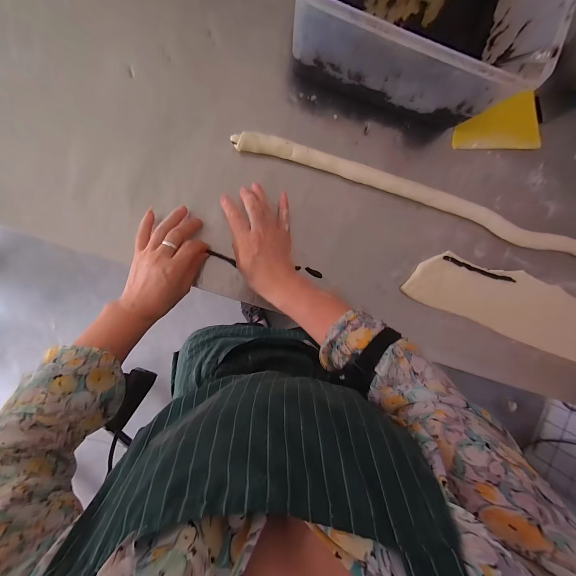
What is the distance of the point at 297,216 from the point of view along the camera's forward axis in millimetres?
425

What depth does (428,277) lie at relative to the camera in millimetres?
458

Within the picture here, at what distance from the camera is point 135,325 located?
0.334 metres

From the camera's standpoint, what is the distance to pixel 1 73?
1.153 ft

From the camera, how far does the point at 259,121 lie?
0.403m

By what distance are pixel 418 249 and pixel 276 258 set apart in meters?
0.257

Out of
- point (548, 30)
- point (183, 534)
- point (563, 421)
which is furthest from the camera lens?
point (563, 421)

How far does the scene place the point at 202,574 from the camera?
0.127 m

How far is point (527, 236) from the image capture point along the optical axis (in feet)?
1.559

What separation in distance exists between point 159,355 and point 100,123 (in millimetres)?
914

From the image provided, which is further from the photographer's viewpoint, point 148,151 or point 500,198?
point 500,198

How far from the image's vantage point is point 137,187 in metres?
0.384

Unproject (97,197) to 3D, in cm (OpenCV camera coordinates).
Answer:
(-27.2, -12.9, 37.9)

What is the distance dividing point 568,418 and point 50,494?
7.438ft

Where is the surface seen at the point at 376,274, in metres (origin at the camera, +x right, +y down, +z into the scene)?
(0.146, -0.023, 0.438)

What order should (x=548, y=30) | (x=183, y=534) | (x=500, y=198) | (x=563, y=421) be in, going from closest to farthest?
(x=183, y=534)
(x=548, y=30)
(x=500, y=198)
(x=563, y=421)

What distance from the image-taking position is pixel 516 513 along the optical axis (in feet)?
0.491

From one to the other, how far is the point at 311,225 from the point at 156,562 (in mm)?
393

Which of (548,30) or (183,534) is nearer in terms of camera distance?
(183,534)

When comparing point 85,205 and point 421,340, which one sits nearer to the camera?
point 85,205

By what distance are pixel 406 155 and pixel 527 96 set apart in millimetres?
229

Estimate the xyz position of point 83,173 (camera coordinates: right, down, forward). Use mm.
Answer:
(-288, -161, 373)

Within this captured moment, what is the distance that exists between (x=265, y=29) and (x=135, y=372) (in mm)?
508
